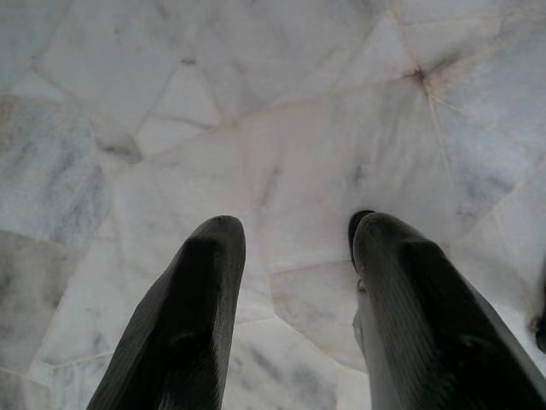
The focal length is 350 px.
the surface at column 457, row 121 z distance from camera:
63.6 centimeters
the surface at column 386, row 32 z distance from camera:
66.0 centimeters
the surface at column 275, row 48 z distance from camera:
69.8 centimeters
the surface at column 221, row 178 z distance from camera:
72.0 centimeters
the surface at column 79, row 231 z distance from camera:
79.8 centimeters
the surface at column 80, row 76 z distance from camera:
82.5 centimeters
